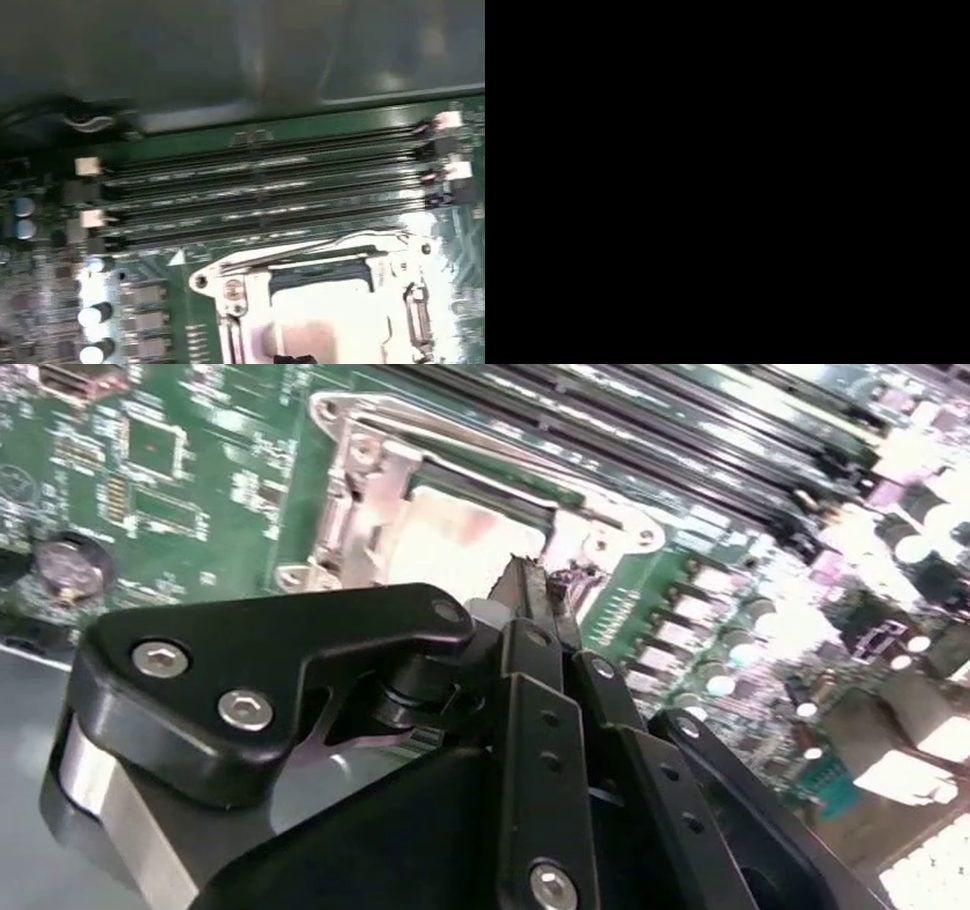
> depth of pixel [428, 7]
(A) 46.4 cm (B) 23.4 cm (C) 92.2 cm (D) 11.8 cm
(D) 11.8 cm
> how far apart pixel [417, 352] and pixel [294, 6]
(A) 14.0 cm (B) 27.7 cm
(A) 14.0 cm
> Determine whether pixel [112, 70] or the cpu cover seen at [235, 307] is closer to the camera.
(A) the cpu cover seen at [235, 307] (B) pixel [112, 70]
(B) pixel [112, 70]
